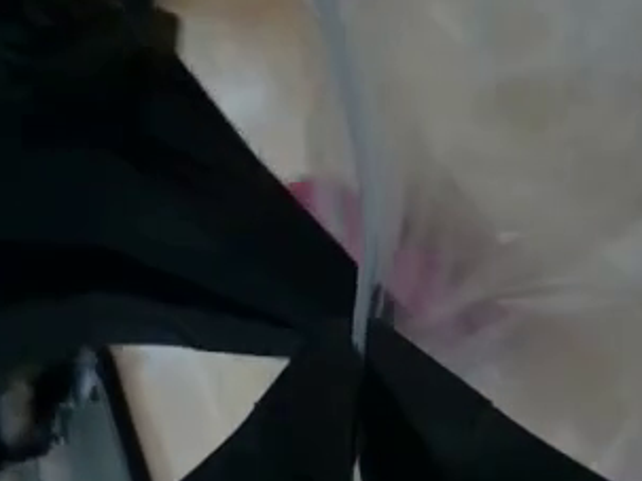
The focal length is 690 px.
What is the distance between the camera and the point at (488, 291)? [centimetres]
28.3 centimetres.
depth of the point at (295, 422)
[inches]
2.7 inches.
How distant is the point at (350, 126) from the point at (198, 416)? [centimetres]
29.9 centimetres.
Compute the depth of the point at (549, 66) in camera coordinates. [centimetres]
25.1 centimetres.
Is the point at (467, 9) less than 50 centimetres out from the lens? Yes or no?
Yes.
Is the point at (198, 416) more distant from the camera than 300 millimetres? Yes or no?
Yes.
